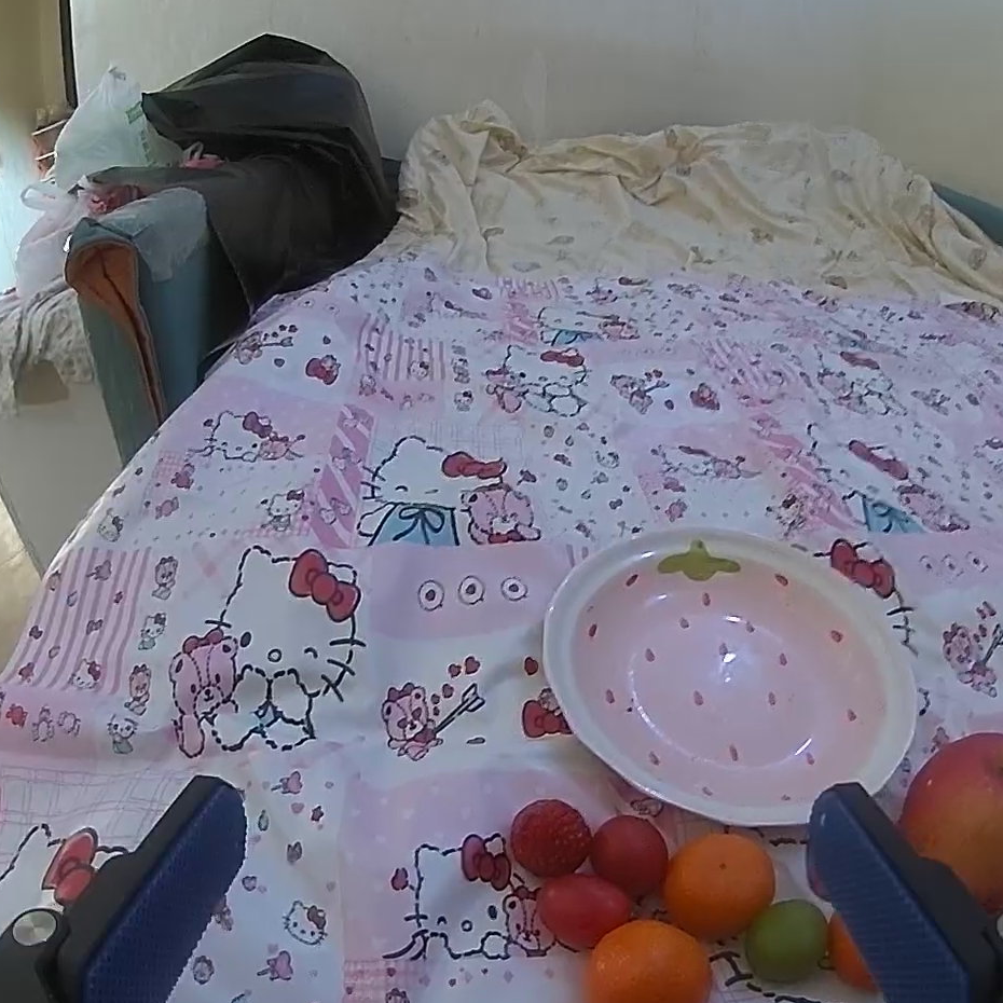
(1) If a tool must reach the strawberry near (548, 835) from the side not facing the apple near (985, 806), is that right or left, from the camera's view?
Solution: left
(2) An instruction says 'move ___ from the strawberry near (548, 835) to reach the apple near (985, 806)' in the camera's view. Which word would make it wrong, left or right?
Solution: left
(3) Which way does the pink strawberry-pattern bowl near (722, 669) travel if it's shoved inward, toward the photo's middle, right or left?
Solution: left
(4) If the pink strawberry-pattern bowl near (722, 669) swapped spots with whatever lies at the centre of the frame, would the centre item head right or left?
Solution: right
